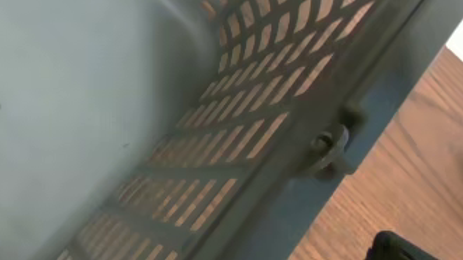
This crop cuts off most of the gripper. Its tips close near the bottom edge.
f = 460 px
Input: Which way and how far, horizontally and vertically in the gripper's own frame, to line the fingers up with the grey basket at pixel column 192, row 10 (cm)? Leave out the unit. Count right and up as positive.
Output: 1.2, -4.0
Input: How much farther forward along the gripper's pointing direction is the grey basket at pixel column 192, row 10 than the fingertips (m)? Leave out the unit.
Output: 0.338
